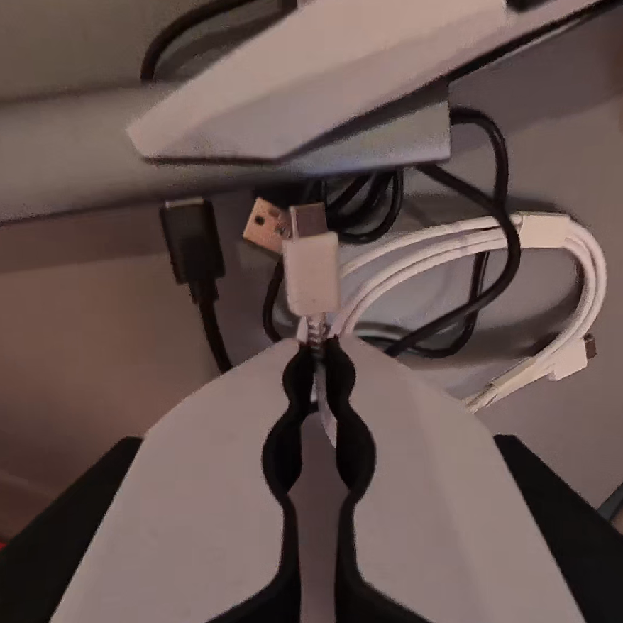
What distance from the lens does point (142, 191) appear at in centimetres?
11.5

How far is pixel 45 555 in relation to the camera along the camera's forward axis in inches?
2.82

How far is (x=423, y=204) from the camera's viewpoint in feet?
0.62

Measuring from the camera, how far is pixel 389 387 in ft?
0.35

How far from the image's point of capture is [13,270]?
0.17 metres

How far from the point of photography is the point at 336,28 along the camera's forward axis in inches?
3.62

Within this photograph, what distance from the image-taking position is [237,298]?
0.612 feet
